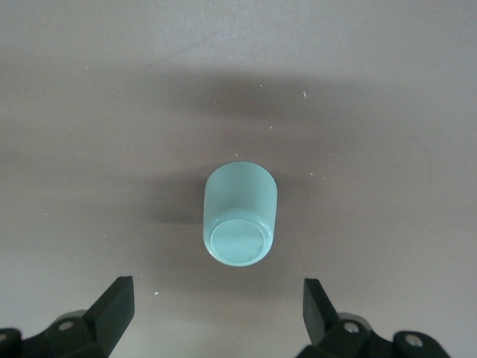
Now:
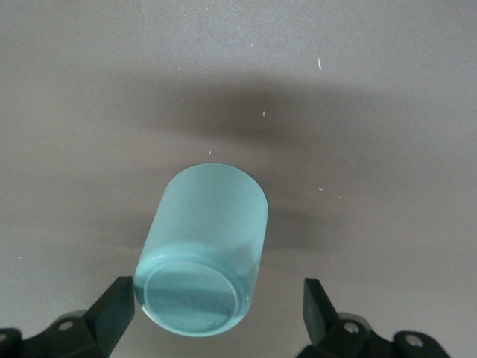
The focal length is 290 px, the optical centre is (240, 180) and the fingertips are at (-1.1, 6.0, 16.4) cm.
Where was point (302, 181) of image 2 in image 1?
[299, 169]
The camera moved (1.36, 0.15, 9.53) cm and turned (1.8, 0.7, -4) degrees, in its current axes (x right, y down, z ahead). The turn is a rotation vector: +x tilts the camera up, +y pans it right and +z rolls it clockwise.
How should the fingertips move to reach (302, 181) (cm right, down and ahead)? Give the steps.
Same point in image 1: (299, 169)
Lens distortion: small
With the camera's turn undone = (299, 169) rotated by (-1.8, -0.7, 4) degrees = (296, 182)
Disparity in x = 296 - 302 = -6 px, too small to triangulate
Estimated depth: about 19.5 cm
Right of the camera = (x - centre x) * depth / focal length = (302 - 240) * 19.5 / 290 = 4.2 cm
Down from the camera = (y - centre y) * depth / focal length = (181 - 180) * 19.5 / 290 = 0.1 cm
From the fingertips = (right, down, depth) - fingertips = (4.2, 0.1, 19.5) - (-1.1, 6.0, 16.4) = (5.3, -5.9, 3.1) cm
Would closing now pinch that exact spot? no
